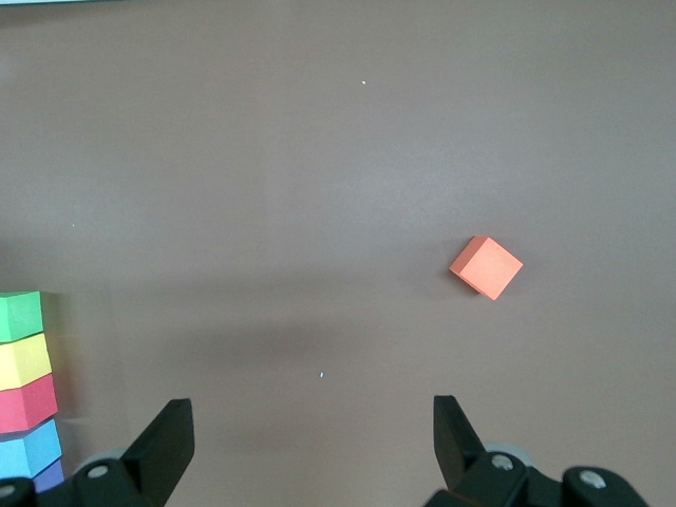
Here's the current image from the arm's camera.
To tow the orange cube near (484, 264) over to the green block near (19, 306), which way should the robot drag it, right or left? left
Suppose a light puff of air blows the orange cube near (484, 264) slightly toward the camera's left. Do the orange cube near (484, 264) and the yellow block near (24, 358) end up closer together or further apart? closer together
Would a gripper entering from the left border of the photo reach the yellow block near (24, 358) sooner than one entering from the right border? yes
